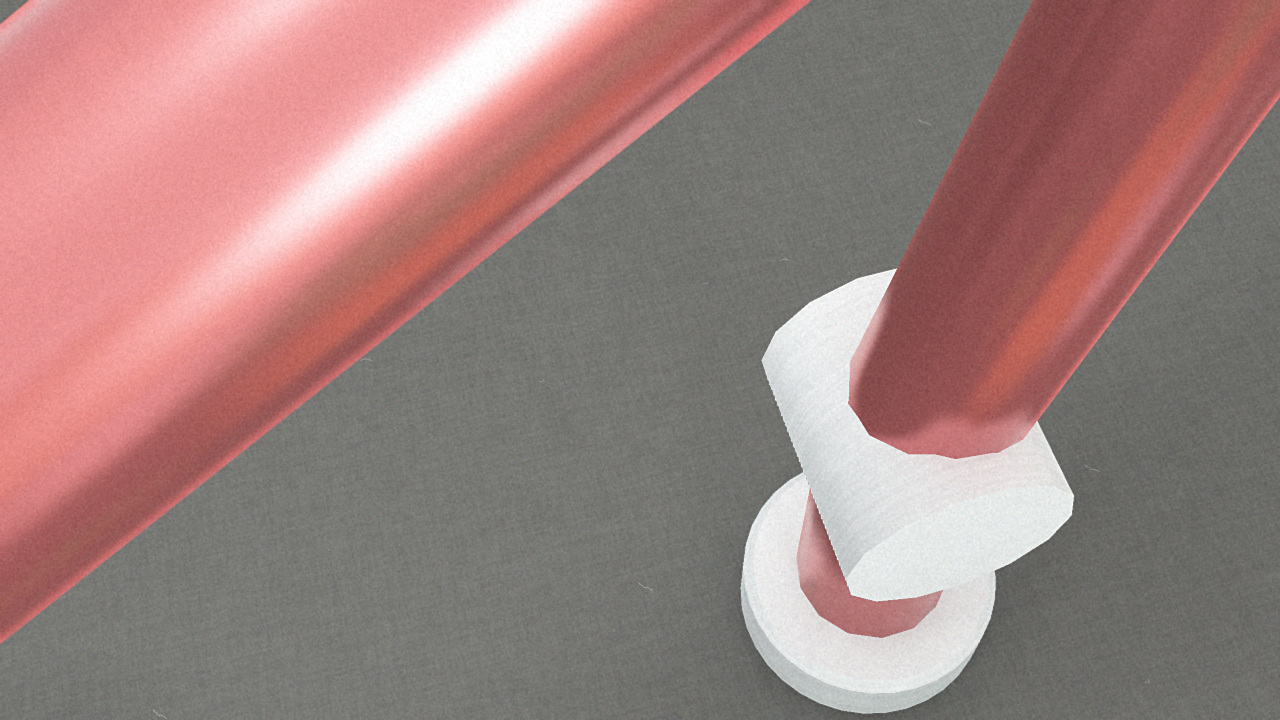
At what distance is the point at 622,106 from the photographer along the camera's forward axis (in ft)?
0.58

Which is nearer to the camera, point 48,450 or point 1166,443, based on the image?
point 48,450

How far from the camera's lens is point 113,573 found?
0.65 metres

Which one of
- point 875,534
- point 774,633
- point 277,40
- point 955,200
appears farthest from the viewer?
point 774,633

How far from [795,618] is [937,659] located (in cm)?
5.9

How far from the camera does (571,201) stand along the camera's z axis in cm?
74.6

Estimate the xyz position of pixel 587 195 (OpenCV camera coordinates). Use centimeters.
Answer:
(-2.7, -8.5, 74.8)

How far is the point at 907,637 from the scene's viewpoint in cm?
58.8

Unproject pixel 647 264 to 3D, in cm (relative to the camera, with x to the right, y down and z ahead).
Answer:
(0.4, -4.8, 72.5)

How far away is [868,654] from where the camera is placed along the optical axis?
584 mm

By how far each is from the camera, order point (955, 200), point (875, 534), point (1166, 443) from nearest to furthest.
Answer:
1. point (955, 200)
2. point (875, 534)
3. point (1166, 443)

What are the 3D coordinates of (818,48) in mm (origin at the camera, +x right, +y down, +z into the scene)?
(98, -172, 797)

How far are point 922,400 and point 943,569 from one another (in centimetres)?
8.5

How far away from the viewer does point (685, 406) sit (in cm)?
68.4

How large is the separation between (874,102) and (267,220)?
2.114 ft

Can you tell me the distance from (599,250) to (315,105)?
568mm

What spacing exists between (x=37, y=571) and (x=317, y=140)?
0.225 ft

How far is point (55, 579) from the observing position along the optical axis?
0.627ft

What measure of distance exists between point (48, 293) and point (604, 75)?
0.07 meters

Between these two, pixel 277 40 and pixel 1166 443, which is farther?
pixel 1166 443

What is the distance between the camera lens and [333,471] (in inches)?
26.34

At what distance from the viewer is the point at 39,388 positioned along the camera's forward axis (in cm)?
16.8

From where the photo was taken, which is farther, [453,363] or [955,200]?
[453,363]
